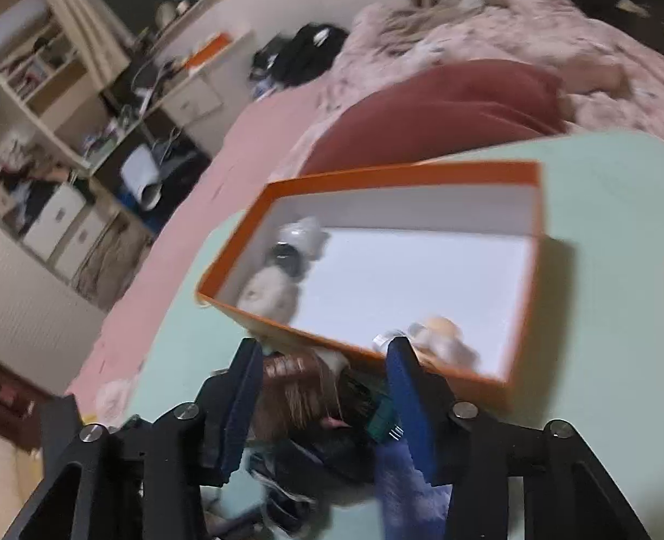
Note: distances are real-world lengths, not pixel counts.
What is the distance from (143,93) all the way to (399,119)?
1926mm

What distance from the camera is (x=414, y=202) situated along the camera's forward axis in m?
0.243

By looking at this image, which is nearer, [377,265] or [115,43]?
[377,265]

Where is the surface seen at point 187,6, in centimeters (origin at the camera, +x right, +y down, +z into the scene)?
(-76.6, -140.9, 125.5)

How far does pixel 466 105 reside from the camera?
0.293 m

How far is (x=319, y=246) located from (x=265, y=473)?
20.1cm

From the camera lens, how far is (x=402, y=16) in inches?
33.81

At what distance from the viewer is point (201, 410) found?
0.246ft

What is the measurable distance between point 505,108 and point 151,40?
2.125 m

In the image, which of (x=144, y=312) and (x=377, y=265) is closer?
(x=377, y=265)

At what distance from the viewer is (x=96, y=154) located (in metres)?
1.515

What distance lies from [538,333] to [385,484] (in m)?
0.123

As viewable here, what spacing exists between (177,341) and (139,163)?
1.689m

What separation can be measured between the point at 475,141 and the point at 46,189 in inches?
80.48

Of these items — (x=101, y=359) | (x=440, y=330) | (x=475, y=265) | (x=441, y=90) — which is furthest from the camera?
(x=101, y=359)

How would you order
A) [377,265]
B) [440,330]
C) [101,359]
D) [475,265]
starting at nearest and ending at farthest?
[440,330], [475,265], [377,265], [101,359]

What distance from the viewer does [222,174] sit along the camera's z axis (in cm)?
103.4

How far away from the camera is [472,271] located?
0.217 meters

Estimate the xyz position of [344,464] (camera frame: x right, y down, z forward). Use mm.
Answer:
(7, 102, 154)

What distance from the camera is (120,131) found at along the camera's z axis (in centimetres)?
160.5

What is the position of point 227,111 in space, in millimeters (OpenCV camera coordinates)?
(-461, -701, 1313)

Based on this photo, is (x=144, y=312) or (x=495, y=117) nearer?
(x=495, y=117)

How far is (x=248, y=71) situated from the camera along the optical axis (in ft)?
4.343
